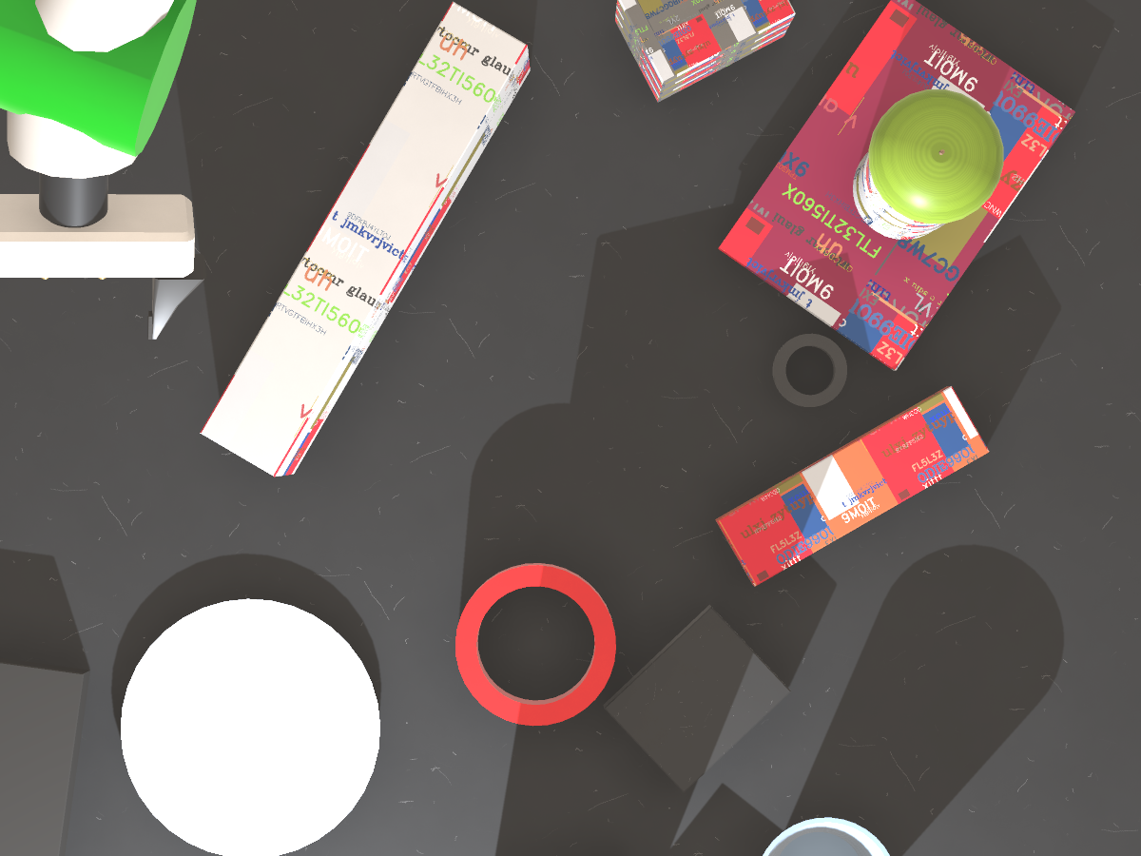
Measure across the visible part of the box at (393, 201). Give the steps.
True size ≈ 30.3 cm
Edge pixels: (244, 457), (496, 27)
Size in the image = √((496 − 244)² + (457 − 27)²) = 498 px
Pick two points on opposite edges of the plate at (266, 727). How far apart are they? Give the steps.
True size ≈ 16.7 cm
Edge pixels: (121, 727), (379, 727)
Size in the image = 379 − 121 = 258 px
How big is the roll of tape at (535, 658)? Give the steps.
True size ≈ 10.3 cm
Edge pixels: (535, 563), (535, 725)
Size in the image = 725 − 563 = 162 px
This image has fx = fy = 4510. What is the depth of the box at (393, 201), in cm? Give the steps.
Distance = focal length × true size / size in the image = 4510 × 30.3 / 498 = 274.4 cm
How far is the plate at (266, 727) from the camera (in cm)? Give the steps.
Distance = focal length × true size / size in the image = 4510 × 16.7 / 258 = 291.9 cm
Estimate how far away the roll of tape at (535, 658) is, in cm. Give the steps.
Distance = focal length × true size / size in the image = 4510 × 10.3 / 162 = 286.7 cm
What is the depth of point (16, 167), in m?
2.939
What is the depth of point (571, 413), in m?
2.938
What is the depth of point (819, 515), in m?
2.898
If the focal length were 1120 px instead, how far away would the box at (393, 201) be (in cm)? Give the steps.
Distance = focal length × true size / size in the image = 1120 × 30.3 / 498 = 68.1 cm
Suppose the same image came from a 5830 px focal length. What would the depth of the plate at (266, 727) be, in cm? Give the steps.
Distance = focal length × true size / size in the image = 5830 × 16.7 / 258 = 377.4 cm
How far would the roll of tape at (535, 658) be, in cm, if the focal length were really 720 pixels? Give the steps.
Distance = focal length × true size / size in the image = 720 × 10.3 / 162 = 45.8 cm
